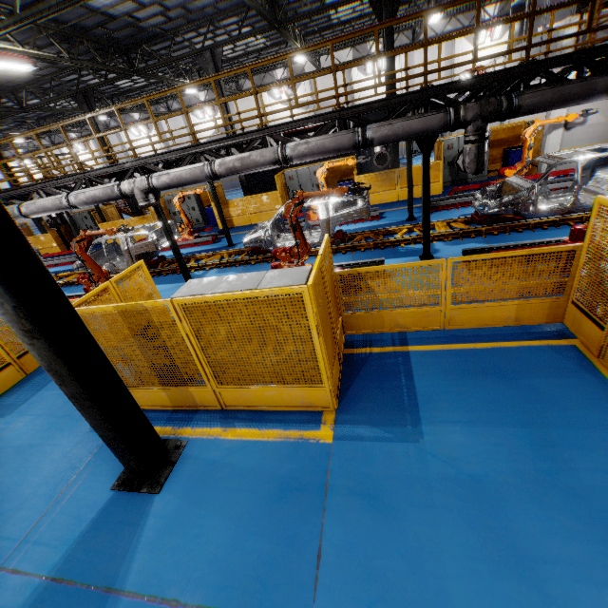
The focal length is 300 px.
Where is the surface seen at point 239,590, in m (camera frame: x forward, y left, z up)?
(3.13, 0.66, -2.95)

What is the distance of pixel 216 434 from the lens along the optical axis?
492 cm

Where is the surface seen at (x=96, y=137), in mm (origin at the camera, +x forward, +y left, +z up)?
(8820, 6023, 4837)

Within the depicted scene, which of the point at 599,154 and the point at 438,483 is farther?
the point at 599,154

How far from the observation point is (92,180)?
31.1 ft

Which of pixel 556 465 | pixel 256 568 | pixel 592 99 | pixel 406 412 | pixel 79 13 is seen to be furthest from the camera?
pixel 79 13

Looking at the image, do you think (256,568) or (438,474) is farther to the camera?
(438,474)

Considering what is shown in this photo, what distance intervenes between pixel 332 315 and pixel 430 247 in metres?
5.92

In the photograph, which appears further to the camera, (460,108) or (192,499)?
(460,108)

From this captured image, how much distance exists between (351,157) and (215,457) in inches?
635

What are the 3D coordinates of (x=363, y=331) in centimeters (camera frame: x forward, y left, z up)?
(641, -125, -57)

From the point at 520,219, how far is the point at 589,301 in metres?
5.59

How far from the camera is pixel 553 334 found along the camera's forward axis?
531 centimetres

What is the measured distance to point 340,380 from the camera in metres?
5.39

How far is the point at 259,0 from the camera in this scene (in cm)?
1147

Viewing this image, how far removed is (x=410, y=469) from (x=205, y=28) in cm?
2029

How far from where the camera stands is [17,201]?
11180 mm

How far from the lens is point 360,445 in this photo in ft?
14.0

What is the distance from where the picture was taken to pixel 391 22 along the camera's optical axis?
646cm

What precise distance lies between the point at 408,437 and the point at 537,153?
50.9 ft

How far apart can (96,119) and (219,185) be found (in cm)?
733

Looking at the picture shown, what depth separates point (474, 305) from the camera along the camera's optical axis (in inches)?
223

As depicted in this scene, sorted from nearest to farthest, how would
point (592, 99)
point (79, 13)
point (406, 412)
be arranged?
point (406, 412) → point (592, 99) → point (79, 13)
